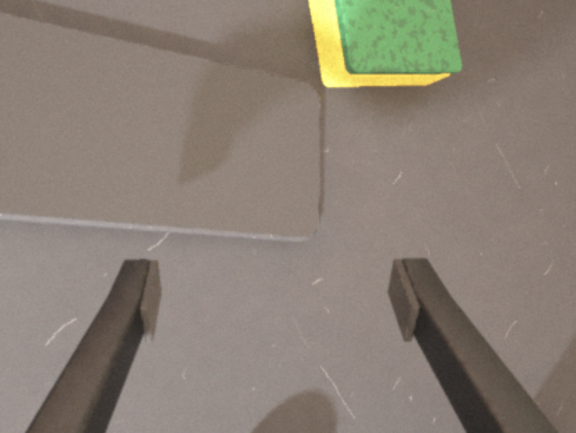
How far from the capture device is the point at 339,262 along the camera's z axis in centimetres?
27.0

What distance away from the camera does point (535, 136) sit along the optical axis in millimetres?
361

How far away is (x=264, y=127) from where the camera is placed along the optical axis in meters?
0.246

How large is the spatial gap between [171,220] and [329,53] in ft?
0.377

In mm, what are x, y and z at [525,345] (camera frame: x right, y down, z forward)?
(137, 74, 335)

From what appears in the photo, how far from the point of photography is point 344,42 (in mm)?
257

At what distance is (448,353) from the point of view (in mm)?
145

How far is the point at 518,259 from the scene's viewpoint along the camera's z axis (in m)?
0.340

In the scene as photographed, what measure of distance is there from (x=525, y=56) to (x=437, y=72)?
111 millimetres

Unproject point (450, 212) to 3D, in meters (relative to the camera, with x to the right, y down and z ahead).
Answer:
(0.089, -0.002, 0.314)

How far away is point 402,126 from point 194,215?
0.444 ft

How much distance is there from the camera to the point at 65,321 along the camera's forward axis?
20.0cm

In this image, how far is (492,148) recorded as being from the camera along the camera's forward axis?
0.338 meters
